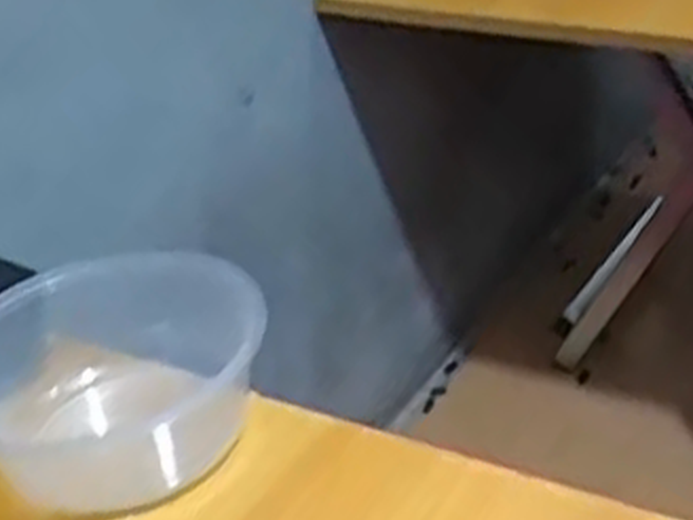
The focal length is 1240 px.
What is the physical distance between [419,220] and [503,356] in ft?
0.827

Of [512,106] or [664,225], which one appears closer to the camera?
[512,106]

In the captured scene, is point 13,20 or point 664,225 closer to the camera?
point 13,20

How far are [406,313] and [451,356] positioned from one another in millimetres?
119

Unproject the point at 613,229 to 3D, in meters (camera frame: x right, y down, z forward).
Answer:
(0.344, -0.040, 1.568)

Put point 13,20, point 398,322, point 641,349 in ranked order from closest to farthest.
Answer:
point 13,20 → point 398,322 → point 641,349

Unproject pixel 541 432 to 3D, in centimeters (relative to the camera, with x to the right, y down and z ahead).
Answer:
(21.2, 18.6, 132.8)

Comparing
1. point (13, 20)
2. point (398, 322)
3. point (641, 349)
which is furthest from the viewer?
point (641, 349)

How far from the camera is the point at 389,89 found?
4.367 feet

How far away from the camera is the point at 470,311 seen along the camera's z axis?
5.195ft

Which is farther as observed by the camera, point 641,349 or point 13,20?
point 641,349

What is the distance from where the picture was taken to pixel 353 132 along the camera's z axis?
1.162 meters

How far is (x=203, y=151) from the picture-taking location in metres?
1.020

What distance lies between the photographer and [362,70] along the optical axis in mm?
1314

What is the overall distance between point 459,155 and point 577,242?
0.255m

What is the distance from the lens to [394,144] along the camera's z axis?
4.582 ft

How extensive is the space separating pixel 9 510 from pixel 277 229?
56.7cm

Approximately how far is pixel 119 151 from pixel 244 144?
0.122m

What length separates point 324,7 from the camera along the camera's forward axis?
107.3cm

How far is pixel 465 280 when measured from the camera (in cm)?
155.1

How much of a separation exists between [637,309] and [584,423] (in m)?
0.172

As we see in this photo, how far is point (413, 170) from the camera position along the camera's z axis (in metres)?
1.425

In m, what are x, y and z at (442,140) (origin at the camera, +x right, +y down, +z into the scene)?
(0.108, -0.134, 1.379)
